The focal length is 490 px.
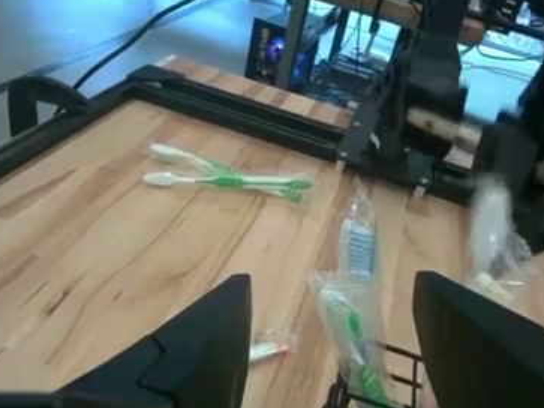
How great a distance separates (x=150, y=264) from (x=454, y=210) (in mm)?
385

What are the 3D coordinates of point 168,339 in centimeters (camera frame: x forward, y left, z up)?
(7.2, 1.5, -2.0)

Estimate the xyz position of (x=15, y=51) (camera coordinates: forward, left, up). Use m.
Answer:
(2.799, 1.447, 0.860)

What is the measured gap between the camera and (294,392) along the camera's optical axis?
35.6 centimetres

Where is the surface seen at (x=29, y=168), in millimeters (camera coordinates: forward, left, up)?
(518, 254, 37)

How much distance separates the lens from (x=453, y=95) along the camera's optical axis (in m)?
0.272

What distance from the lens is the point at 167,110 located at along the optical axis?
26.97 inches

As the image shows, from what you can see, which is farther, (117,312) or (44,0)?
(44,0)

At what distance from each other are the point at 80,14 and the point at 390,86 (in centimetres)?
349.7

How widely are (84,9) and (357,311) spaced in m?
3.953

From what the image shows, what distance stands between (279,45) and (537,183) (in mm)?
2315

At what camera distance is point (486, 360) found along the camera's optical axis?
0.073m

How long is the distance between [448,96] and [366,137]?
390 mm

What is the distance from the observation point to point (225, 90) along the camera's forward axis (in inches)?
28.74

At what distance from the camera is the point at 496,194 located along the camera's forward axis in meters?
0.235

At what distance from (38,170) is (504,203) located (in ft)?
1.512

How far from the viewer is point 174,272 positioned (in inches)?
17.08

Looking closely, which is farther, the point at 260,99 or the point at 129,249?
the point at 260,99

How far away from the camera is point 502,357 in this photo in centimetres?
6.9

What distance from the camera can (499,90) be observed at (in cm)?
331.9

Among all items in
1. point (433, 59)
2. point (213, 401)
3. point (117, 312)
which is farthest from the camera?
point (433, 59)

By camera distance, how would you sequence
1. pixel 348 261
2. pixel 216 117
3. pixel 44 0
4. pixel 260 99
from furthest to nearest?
pixel 44 0, pixel 260 99, pixel 216 117, pixel 348 261

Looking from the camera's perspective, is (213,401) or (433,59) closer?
(213,401)
